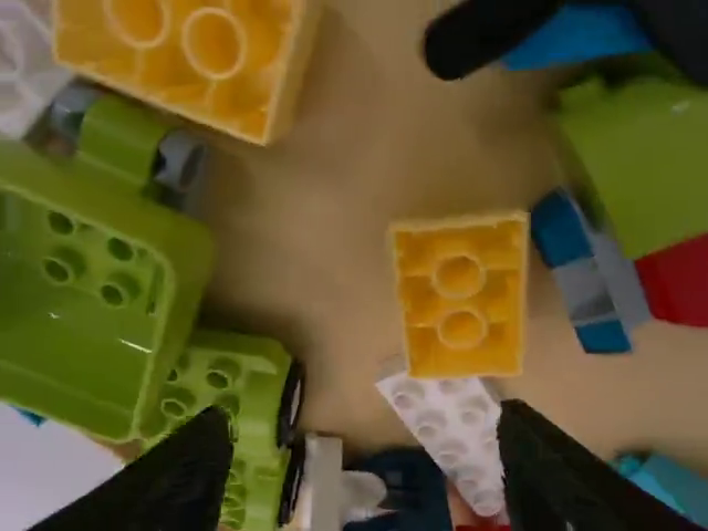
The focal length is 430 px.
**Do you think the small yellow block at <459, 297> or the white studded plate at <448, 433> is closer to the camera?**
Pretty sure it's the small yellow block.

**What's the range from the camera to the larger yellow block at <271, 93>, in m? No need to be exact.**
It's roughly 0.10 meters from the lens.

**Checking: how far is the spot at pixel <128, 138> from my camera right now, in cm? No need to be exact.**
The depth is 11 centimeters.

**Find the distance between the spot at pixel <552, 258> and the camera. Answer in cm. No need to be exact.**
Roughly 12 centimeters.

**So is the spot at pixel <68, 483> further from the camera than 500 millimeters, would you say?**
nope

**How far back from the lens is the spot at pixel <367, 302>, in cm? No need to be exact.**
The spot at pixel <367, 302> sits about 15 centimeters away.

